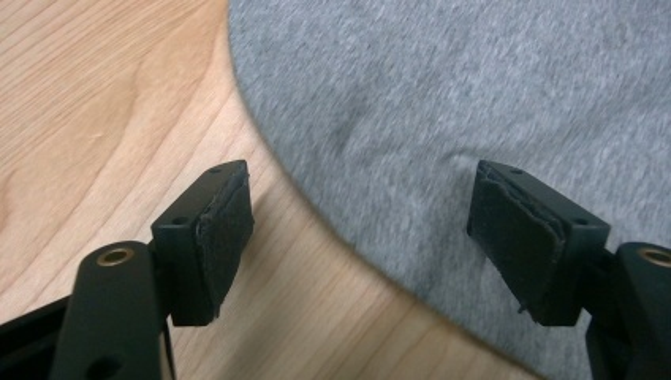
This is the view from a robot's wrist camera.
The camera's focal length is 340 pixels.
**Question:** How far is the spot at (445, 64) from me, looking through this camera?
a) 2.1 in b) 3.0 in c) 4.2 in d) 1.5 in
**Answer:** c

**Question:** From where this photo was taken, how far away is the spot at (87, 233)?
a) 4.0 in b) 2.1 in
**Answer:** a

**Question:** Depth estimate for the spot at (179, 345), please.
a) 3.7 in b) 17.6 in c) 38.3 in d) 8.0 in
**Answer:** a

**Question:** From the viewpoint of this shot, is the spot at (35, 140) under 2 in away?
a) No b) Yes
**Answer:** a

